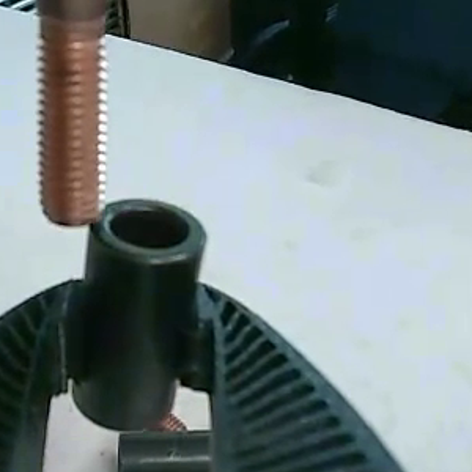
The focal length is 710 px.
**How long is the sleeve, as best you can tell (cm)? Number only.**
4.2

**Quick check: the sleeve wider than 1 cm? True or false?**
True

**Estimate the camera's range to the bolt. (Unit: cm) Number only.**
9.8

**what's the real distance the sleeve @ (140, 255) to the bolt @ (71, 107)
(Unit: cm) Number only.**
2.9

